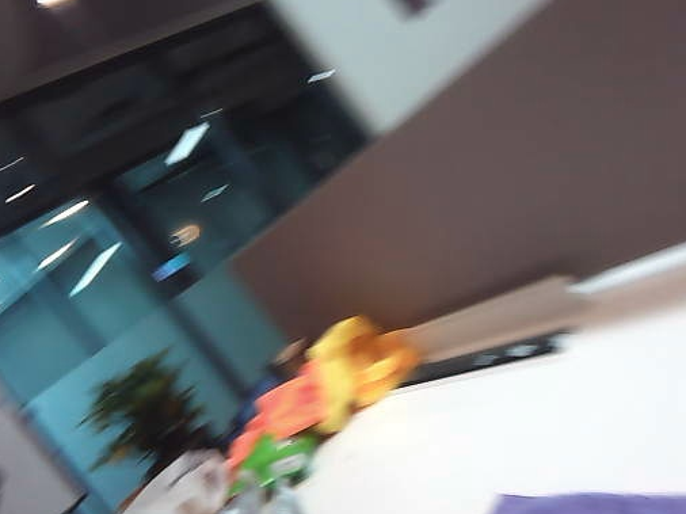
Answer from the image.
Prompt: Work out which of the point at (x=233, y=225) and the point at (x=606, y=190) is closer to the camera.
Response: The point at (x=606, y=190).

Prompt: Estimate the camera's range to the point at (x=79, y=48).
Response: 2.92 metres.

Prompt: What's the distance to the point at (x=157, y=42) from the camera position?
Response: 3.15 metres.

